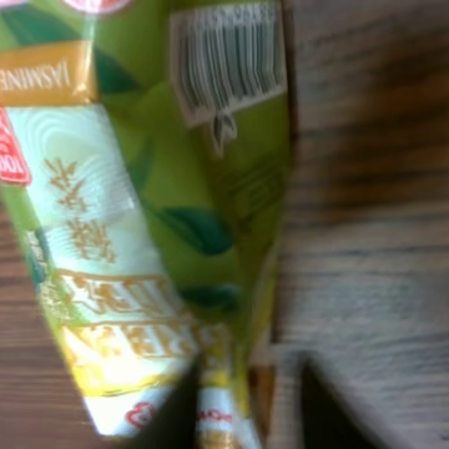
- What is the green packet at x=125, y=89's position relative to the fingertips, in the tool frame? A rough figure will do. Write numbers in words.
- Two centimetres to the left / six centimetres up / one centimetre back.
